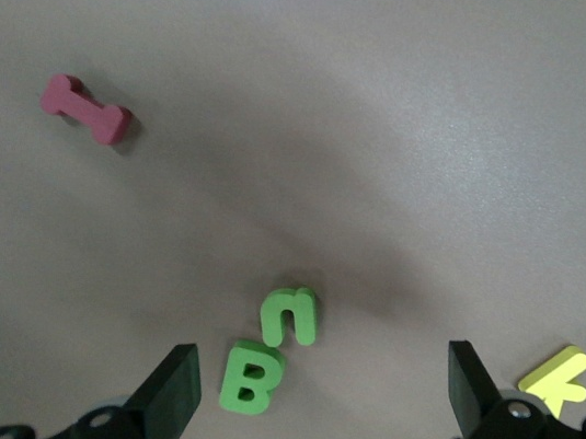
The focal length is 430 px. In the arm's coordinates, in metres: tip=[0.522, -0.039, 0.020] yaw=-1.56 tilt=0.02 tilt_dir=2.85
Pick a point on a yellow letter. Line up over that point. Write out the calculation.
Yellow letter: at (556, 380)
Where the gripper would land: (328, 319)
Error right in the picture: about 0.102 m
Error up in the picture: about -0.026 m
Picture right, in the arm's axes = (cos(yaw), sin(yaw)) = (cos(-1.56), sin(-1.56)) = (0.011, -1.000)
Picture up, in the arm's axes = (-sin(yaw), cos(yaw)) = (1.000, 0.011)
Move = error right * picture right + error up * picture up = 0.102 * (0.011, -1.000) + (-0.026) * (1.000, 0.011) = (-0.025, -0.102) m
Target = tip + move = (0.522, -0.039) + (-0.025, -0.102) = (0.497, -0.141) m
Length of the move = sqrt((-0.025)^2 + (-0.102)^2) = 0.105 m
Lined up to begin with (within 0.02 m)? 0.105 >= 0.02, so no
